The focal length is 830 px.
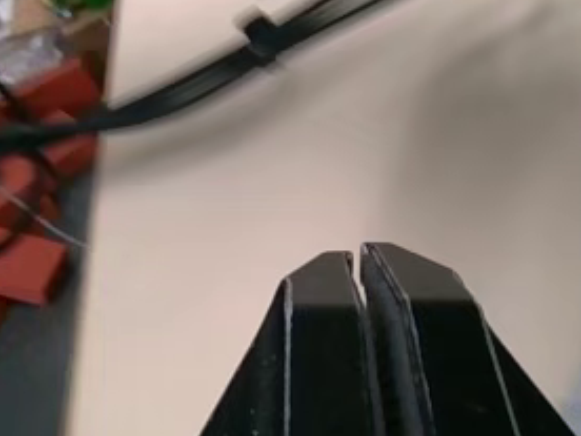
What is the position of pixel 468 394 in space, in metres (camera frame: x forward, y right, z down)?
(0.067, 0.014, 0.014)

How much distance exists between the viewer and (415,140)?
0.704 ft

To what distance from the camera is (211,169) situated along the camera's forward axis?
0.241 m

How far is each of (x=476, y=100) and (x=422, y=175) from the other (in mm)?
29

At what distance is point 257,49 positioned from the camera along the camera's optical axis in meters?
0.252

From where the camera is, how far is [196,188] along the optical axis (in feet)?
0.779

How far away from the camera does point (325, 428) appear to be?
0.063 meters

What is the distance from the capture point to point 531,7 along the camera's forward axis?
236 millimetres

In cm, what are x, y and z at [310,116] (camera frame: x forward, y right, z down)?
(23.9, 0.6, -2.9)

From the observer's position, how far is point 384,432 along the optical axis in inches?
2.66

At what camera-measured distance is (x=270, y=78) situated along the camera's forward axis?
0.857 ft

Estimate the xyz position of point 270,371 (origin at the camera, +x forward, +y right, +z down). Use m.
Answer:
(0.070, -0.002, 0.013)

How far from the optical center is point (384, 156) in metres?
0.215
